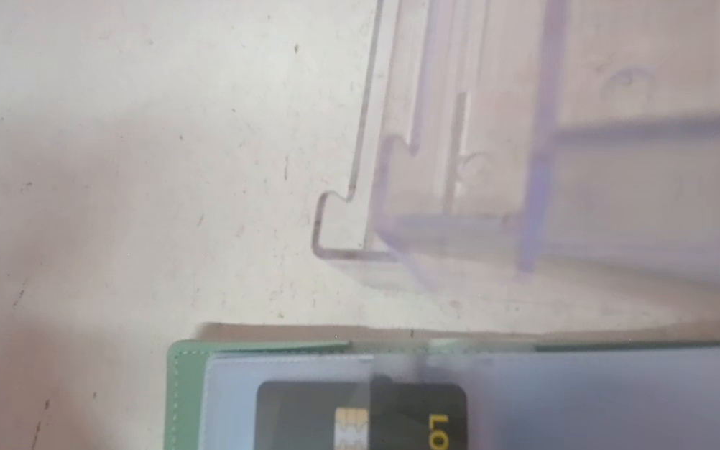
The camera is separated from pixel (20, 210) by 20.8 cm.
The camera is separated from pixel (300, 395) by 11.5 cm.
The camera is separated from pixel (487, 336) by 10.6 cm.
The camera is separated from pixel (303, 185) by 14.1 cm.
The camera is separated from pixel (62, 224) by 19.1 cm.
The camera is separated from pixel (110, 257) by 17.3 cm.
